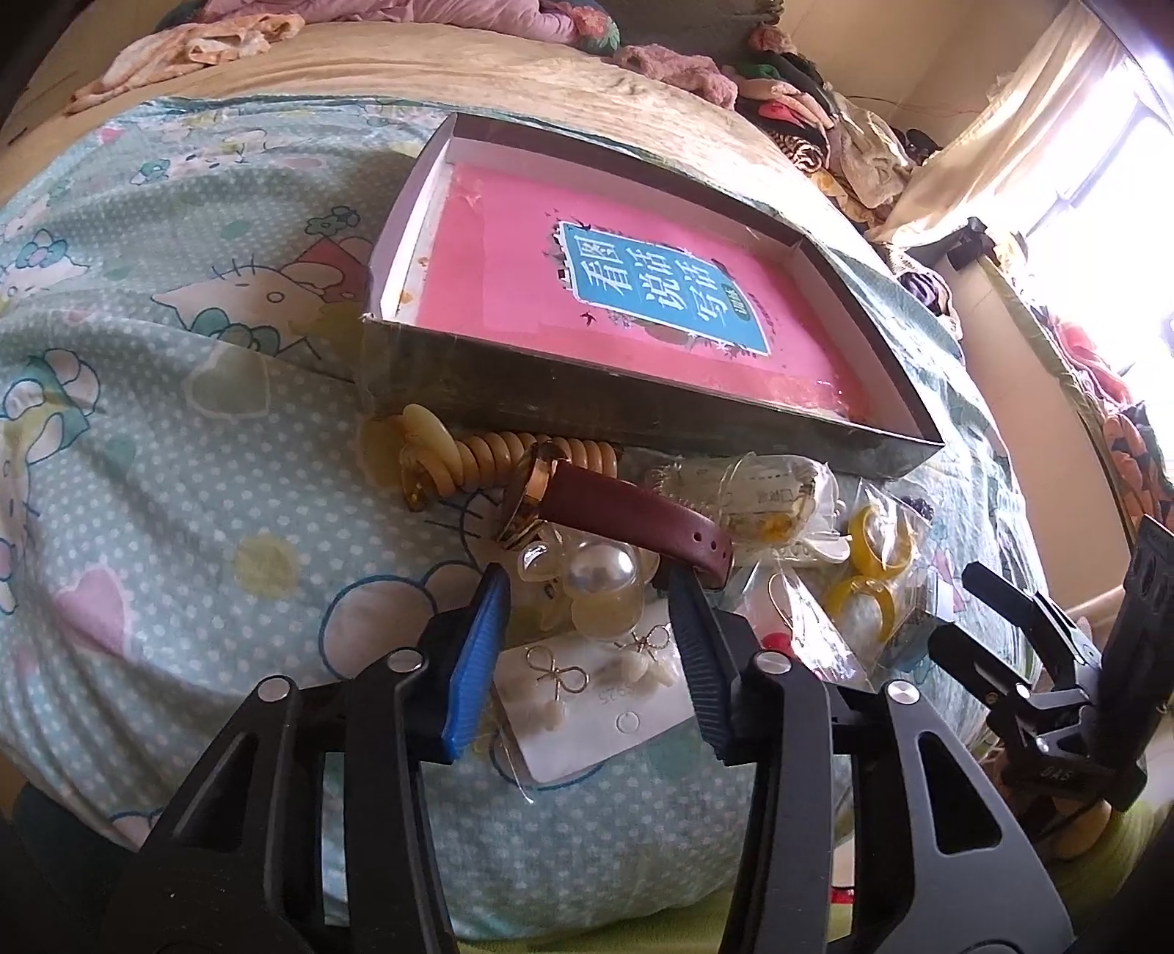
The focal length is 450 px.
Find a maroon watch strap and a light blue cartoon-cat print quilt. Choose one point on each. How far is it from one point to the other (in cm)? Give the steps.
Maroon watch strap: pixel (588, 501), depth ≈ 11.3 cm
Light blue cartoon-cat print quilt: pixel (205, 528), depth ≈ 9.4 cm
Gap in the image plane ≈ 10.9 cm
Depth gap = 11.3 - 9.4 = 1.9 cm
Straight-line distance = √(gap in the image plane² + depth gap²) = √(10.9² + 1.9²) = 11.1 cm
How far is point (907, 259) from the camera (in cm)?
125.4
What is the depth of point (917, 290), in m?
1.19
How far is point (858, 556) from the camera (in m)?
0.17
